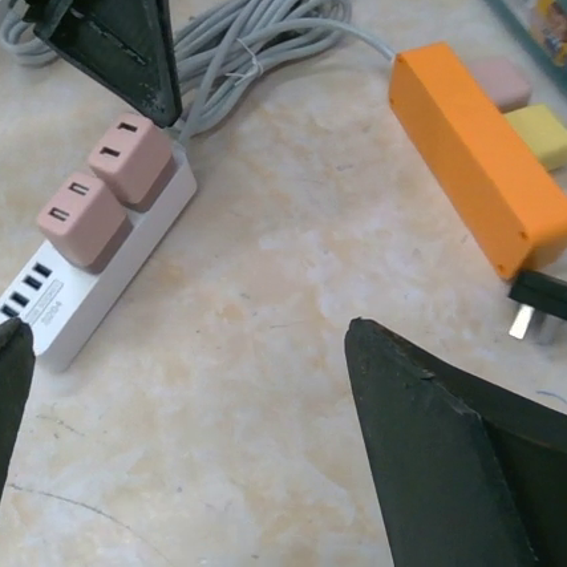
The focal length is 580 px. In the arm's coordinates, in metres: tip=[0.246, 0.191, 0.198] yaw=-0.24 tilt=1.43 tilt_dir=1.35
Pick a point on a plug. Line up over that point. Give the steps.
Plug: pixel (132, 162)
Spot straight below the gripper: (237, 475)
Gap right in the image ≈ -0.049 m
Gap up in the image ≈ 0.152 m
Image right, in the arm's axes = (cos(yaw), sin(yaw)) = (cos(-0.24), sin(-0.24)) = (0.971, -0.238)
Image up, in the arm's axes = (-sin(yaw), cos(yaw)) = (0.238, 0.971)
Move = gap right × image right + gap up × image up = -0.049 × (0.971, -0.238) + 0.152 × (0.238, 0.971) = (-0.011, 0.159) m
Target = tip + move = (0.246, 0.191) + (-0.011, 0.159) = (0.235, 0.350) m
Distance to move = √((-0.011)² + 0.159²) = 0.159 m
Lined up already (within 0.02 m)? 0.159 ≥ 0.02, so no
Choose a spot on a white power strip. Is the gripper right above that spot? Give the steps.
White power strip: pixel (61, 298)
Spot straight below the gripper: (237, 475)
Gap right in the image ≈ -0.098 m
Gap up in the image ≈ 0.094 m
Image right, in the arm's axes = (cos(yaw), sin(yaw)) = (cos(-0.24), sin(-0.24)) = (0.971, -0.238)
Image up, in the arm's axes = (-sin(yaw), cos(yaw)) = (0.238, 0.971)
Move = gap right × image right + gap up × image up = -0.098 × (0.971, -0.238) + 0.094 × (0.238, 0.971) = (-0.073, 0.115) m
Target = tip + move = (0.246, 0.191) + (-0.073, 0.115) = (0.173, 0.306) m
Distance to move = √((-0.073)² + 0.115²) = 0.136 m
Lined up (within 0.02 m)? 0.136 ≥ 0.02, so no
